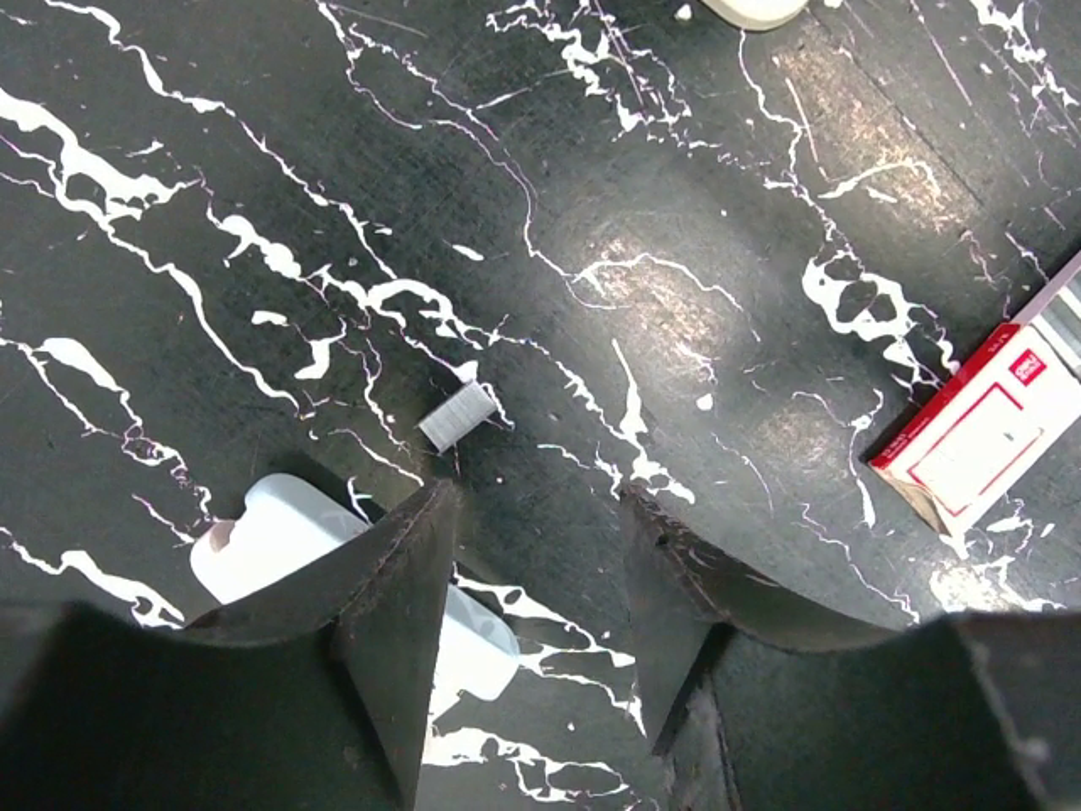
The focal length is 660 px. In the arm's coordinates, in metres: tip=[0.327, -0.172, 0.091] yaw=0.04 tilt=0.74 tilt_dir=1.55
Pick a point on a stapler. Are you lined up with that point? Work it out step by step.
Stapler: at (254, 527)
Spot straight below the gripper: (524, 438)
Gap right in the picture ≈ -0.083 m
Gap up in the picture ≈ -0.024 m
Picture right, in the arm's axes = (cos(yaw), sin(yaw)) = (cos(0.04), sin(0.04)) = (0.999, 0.040)
Picture up, in the arm's axes = (-sin(yaw), cos(yaw)) = (-0.040, 0.999)
Move = gap right · picture right + gap up · picture up = -0.083 · (0.999, 0.040) + (-0.024) · (-0.040, 0.999) = (-0.082, -0.027) m
New position = tip + move = (0.327, -0.172) + (-0.082, -0.027) = (0.245, -0.199) m
Distance to move = √((-0.082)² + (-0.027)²) = 0.086 m
Lined up (within 0.02 m)? 0.086 ≥ 0.02, so no
